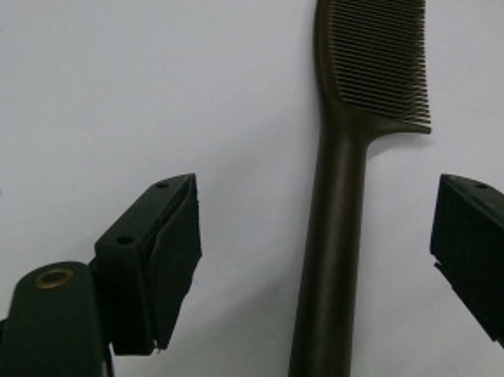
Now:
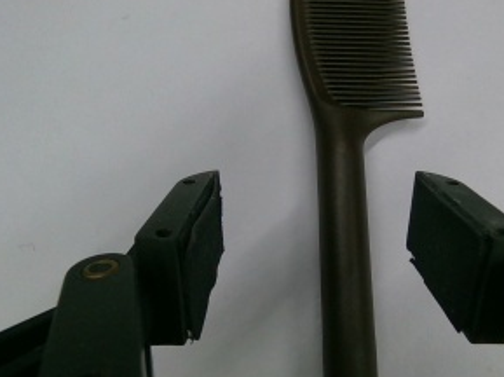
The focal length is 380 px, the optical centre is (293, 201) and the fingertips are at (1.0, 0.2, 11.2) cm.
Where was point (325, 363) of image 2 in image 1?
[291, 369]
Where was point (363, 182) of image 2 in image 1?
[363, 182]
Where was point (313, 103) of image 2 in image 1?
[323, 101]
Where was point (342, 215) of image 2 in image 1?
[337, 211]
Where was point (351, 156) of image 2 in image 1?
[354, 154]
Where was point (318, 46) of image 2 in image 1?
[336, 45]
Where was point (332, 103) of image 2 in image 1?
[342, 102]
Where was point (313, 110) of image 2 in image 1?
[321, 109]
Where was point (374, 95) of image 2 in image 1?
[384, 103]
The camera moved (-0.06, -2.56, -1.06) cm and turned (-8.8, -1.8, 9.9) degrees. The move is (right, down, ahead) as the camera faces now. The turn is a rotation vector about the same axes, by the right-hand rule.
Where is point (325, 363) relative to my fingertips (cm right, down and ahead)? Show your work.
Same point in image 1: (291, 369)
Lens distortion: small
With the camera's turn undone = (291, 369) rotated by (8.8, 1.8, -9.9) degrees = (325, 301)
Disparity in y = 301 - 363 = -62 px
Pixels from centre = 301 - 201 = 100 px
Depth = (focal length × move down - pixels from centre × move ahead) / disparity = (380 × (-2.56) - 100 × (-1.06)) / (-62) = (-972.8 - (-106)) / (-62) = -866.8 / (-62) = 14.0 cm
Right of the camera = (x - centre x) × depth / focal length = (325 - 293) × 14.0 / 380 = 1.2 cm
Down from the camera = (y - centre y) × depth / focal length = (363 - 201) × 14.0 / 380 = 6.0 cm
From the fingertips = (right, down, depth) - fingertips = (1.2, 6.0, 14.0) - (1.0, 0.2, 11.2) = (0.2, 5.8, 2.8) cm
Would the fingertips close on that exact spot? no
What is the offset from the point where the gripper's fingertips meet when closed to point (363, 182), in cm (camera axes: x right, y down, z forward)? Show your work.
Same point in image 1: (363, 182)
Lens distortion: small
With the camera's turn undone = (363, 182) rotated by (8.8, 1.8, -9.9) degrees = (368, 109)
Disparity in y = 109 - 182 = -73 px
Pixels from centre = 109 - 201 = -92 px
Depth = (focal length × move down - pixels from centre × move ahead) / disparity = (380 × (-2.56) - (-92) × (-1.06)) / (-73) = (-972.8 - 97.52) / (-73) = -1070.32 / (-73) = 14.7 cm
Right of the camera = (x - centre x) × depth / focal length = (363 - 293) × 14.7 / 380 = 2.7 cm
Down from the camera = (y - centre y) × depth / focal length = (182 - 201) × 14.7 / 380 = -0.7 cm
From the fingertips = (right, down, depth) - fingertips = (2.7, -0.7, 14.7) - (1.0, 0.2, 11.2) = (1.7, -0.9, 3.5) cm
Would the fingertips close on that exact spot? no
